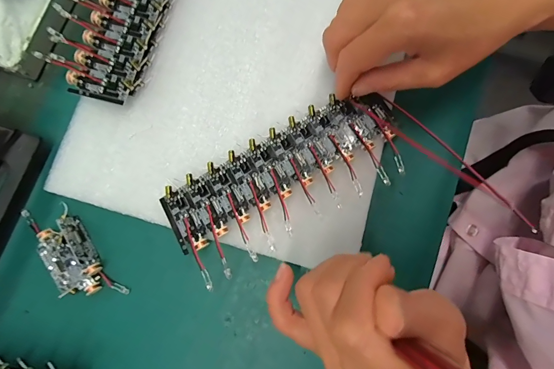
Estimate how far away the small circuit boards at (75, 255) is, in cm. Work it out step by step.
Endpoints: (22, 210), (128, 293)
Physical size ≈ 9.1 cm
Size in the image = sqrt((128 - 22)^2 + (293 - 210)^2) = 135 px
Focal length ≈ 340 px
Depth = focal length * physical size / size in the image = 340 * 9.1 / 135 = 22.9 cm
